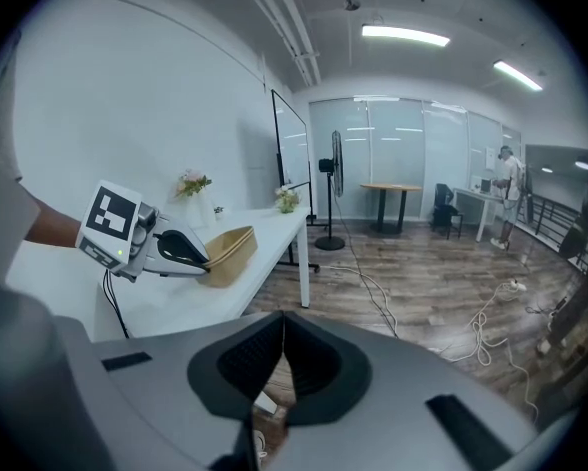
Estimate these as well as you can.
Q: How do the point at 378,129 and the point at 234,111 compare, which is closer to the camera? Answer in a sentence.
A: The nearer to the camera, of the point at 378,129 and the point at 234,111, is the point at 234,111.
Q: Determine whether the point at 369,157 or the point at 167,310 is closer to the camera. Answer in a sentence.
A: The nearer to the camera, of the point at 369,157 and the point at 167,310, is the point at 167,310.
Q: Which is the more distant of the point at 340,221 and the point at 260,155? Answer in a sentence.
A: Of the point at 340,221 and the point at 260,155, the more distant from the viewpoint is the point at 340,221.
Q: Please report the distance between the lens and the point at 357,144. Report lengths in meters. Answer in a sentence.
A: As far as I can tell, the point at 357,144 is 2.48m from the camera.
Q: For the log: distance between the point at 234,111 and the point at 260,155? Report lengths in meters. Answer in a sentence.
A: distance from the point at 234,111 to the point at 260,155 is roughly 0.51m
